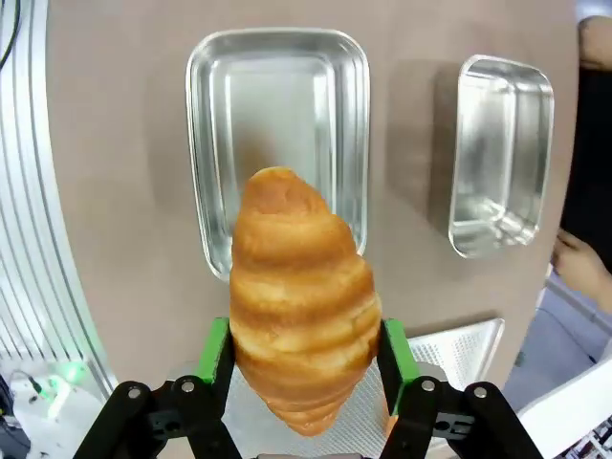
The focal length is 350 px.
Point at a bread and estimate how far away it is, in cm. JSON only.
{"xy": [304, 303], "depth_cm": 11.2}
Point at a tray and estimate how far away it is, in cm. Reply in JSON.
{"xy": [279, 96], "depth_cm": 27.1}
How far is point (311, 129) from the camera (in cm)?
28.8
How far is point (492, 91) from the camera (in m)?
0.308
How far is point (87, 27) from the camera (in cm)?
21.5
